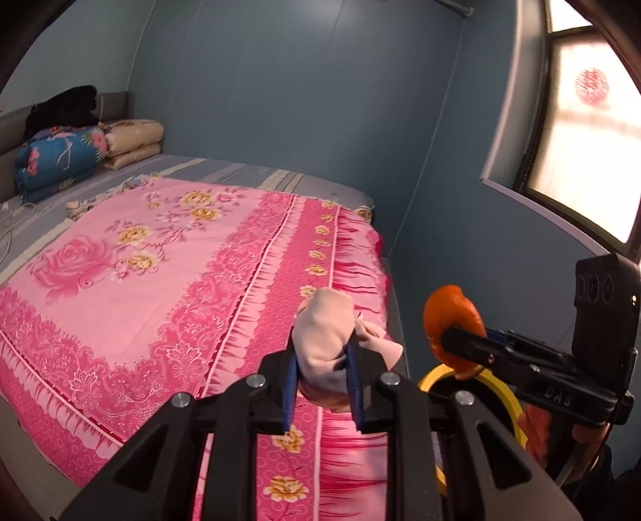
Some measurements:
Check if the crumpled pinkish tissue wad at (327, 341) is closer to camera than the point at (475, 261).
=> Yep
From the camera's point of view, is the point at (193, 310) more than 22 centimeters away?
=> Yep
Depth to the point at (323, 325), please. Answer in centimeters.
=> 10.1
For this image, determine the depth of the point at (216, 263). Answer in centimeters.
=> 59.3
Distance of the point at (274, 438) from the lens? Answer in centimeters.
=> 28.5
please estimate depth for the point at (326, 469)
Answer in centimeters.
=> 25.9
